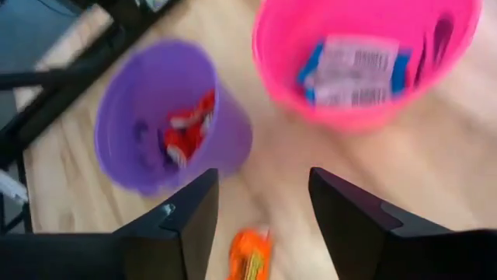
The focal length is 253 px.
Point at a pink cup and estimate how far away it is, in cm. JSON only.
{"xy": [365, 62], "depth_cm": 25.3}
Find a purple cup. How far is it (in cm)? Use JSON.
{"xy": [233, 133], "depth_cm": 24.5}
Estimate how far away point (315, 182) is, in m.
0.101
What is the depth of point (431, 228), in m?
0.061
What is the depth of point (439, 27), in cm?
19.0
